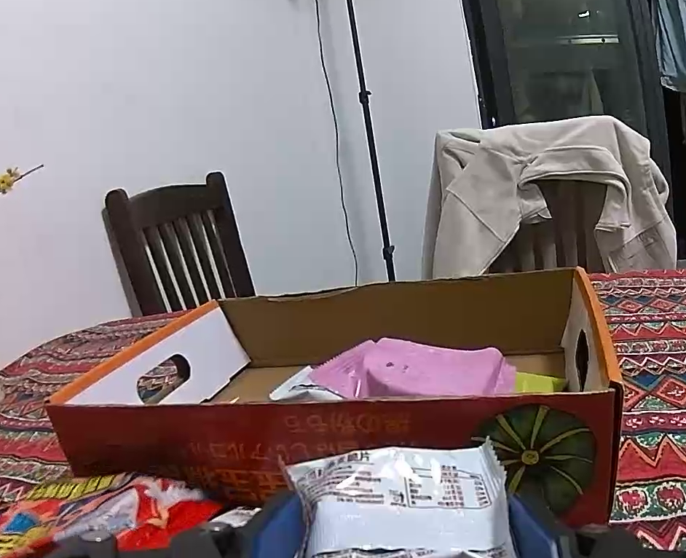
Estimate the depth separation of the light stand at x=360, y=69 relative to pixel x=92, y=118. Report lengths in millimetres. 870 mm.
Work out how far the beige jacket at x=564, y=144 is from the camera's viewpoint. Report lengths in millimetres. 1104 mm.
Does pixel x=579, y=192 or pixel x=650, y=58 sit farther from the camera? Pixel x=650, y=58.
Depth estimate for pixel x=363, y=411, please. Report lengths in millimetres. 224 mm.
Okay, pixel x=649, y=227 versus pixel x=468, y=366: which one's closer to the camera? Pixel x=468, y=366.
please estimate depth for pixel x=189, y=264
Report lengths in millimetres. 1171 mm.
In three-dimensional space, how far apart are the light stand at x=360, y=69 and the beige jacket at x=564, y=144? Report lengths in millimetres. 956 mm.
